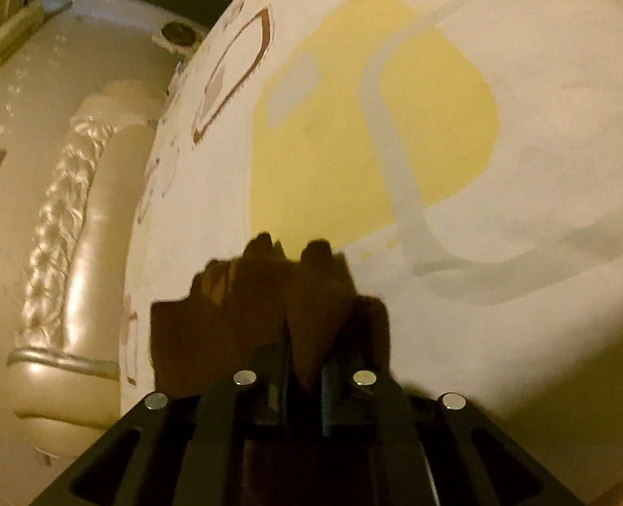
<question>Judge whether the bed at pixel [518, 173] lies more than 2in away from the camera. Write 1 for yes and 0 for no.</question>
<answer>1</answer>
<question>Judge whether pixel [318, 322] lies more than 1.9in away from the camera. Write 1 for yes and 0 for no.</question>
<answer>1</answer>
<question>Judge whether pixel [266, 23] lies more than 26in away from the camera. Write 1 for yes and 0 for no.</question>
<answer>0</answer>
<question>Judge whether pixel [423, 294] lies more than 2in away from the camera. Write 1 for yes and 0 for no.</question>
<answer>1</answer>
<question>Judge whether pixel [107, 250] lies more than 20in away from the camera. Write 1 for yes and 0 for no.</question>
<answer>1</answer>
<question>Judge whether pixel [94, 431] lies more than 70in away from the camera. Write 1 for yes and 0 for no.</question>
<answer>0</answer>
